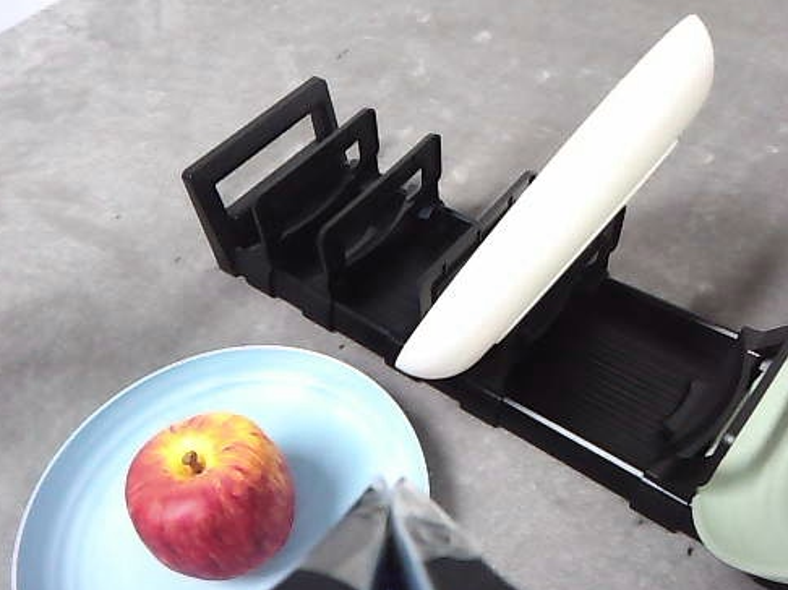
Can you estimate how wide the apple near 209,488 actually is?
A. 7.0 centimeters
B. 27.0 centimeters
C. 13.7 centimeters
A

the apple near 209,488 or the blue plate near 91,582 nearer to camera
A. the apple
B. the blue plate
A

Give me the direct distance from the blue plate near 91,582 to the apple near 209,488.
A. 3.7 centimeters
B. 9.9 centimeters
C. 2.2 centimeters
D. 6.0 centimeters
B

